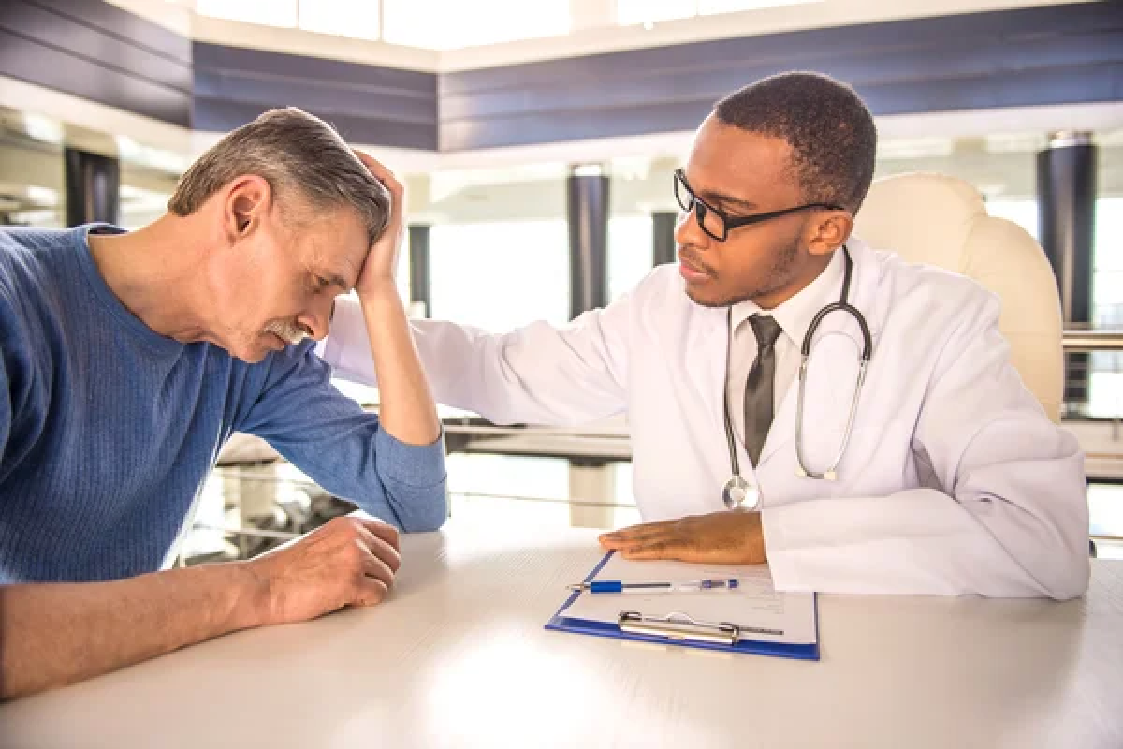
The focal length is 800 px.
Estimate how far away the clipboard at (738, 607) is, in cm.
73.9
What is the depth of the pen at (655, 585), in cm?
86.5
